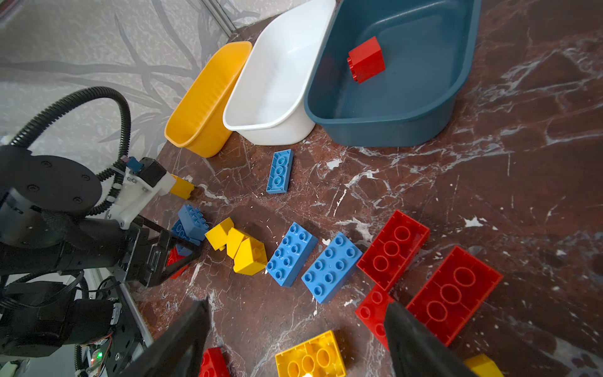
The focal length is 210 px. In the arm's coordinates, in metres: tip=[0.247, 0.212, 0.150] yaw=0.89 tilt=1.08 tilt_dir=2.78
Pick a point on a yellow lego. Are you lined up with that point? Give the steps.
Yellow lego: at (312, 359)
Spot straight below the gripper: (362, 316)
Gap right in the image ≈ -0.049 m
Gap up in the image ≈ -0.031 m
Image right, in the arm's axes = (cos(yaw), sin(yaw)) = (cos(0.89), sin(0.89)) = (0.629, 0.777)
Image up, in the arm's axes = (-sin(yaw), cos(yaw)) = (-0.777, 0.629)
Move = gap right * image right + gap up * image up = -0.049 * (0.629, 0.777) + (-0.031) * (-0.777, 0.629) = (-0.007, -0.058) m
Target = tip + move = (0.247, 0.212) + (-0.007, -0.058) = (0.240, 0.154) m
Length of the move = sqrt((-0.007)^2 + (-0.058)^2) = 0.058 m
Lined up (within 0.02 m)? 0.058 >= 0.02, so no
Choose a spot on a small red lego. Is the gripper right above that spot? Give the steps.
Small red lego: at (365, 60)
Spot straight below the gripper: (362, 316)
Gap right in the image ≈ 0.057 m
Gap up in the image ≈ 0.281 m
Image right, in the arm's axes = (cos(yaw), sin(yaw)) = (cos(0.89), sin(0.89)) = (0.629, 0.777)
Image up, in the arm's axes = (-sin(yaw), cos(yaw)) = (-0.777, 0.629)
Move = gap right * image right + gap up * image up = 0.057 * (0.629, 0.777) + 0.281 * (-0.777, 0.629) = (-0.182, 0.221) m
Target = tip + move = (0.247, 0.212) + (-0.182, 0.221) = (0.065, 0.433) m
Length of the move = sqrt((-0.182)^2 + 0.221^2) = 0.286 m
Lined up (within 0.02 m)? 0.286 >= 0.02, so no
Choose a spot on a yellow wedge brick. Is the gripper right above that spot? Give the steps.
Yellow wedge brick: at (250, 258)
Spot straight below the gripper: (362, 316)
Gap right in the image ≈ -0.124 m
Gap up in the image ≈ 0.059 m
Image right, in the arm's axes = (cos(yaw), sin(yaw)) = (cos(0.89), sin(0.89)) = (0.629, 0.777)
Image up, in the arm's axes = (-sin(yaw), cos(yaw)) = (-0.777, 0.629)
Move = gap right * image right + gap up * image up = -0.124 * (0.629, 0.777) + 0.059 * (-0.777, 0.629) = (-0.124, -0.059) m
Target = tip + move = (0.247, 0.212) + (-0.124, -0.059) = (0.123, 0.153) m
Length of the move = sqrt((-0.124)^2 + (-0.059)^2) = 0.137 m
Lined up (within 0.02 m)? 0.137 >= 0.02, so no
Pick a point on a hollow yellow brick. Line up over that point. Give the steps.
Hollow yellow brick: at (183, 187)
Spot straight below the gripper: (362, 316)
Gap right in the image ≈ -0.316 m
Gap up in the image ≈ 0.212 m
Image right, in the arm's axes = (cos(yaw), sin(yaw)) = (cos(0.89), sin(0.89)) = (0.629, 0.777)
Image up, in the arm's axes = (-sin(yaw), cos(yaw)) = (-0.777, 0.629)
Move = gap right * image right + gap up * image up = -0.316 * (0.629, 0.777) + 0.212 * (-0.777, 0.629) = (-0.363, -0.112) m
Target = tip + move = (0.247, 0.212) + (-0.363, -0.112) = (-0.116, 0.100) m
Length of the move = sqrt((-0.363)^2 + (-0.112)^2) = 0.380 m
Lined up before the move (within 0.02 m)? 0.380 >= 0.02, so no
